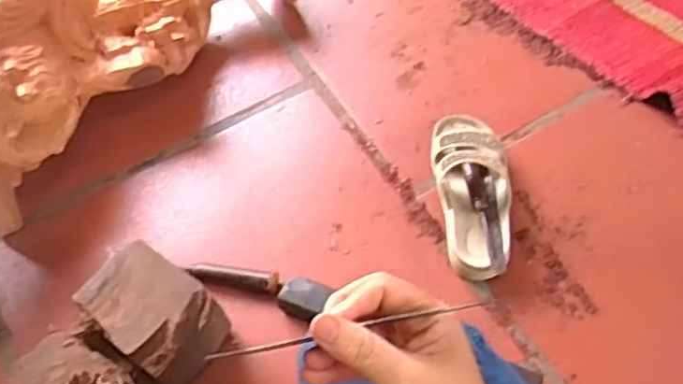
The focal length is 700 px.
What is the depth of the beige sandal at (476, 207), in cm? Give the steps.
Edge pixels: (459, 114), (489, 279)
Real size ≈ 20.7 cm
Size in the image = √((489 − 459)² + (279 − 114)²) = 168 px
Distance = focal length × real size ÷ size in the image = 700 × 20.7 ÷ 168 = 86.2 cm
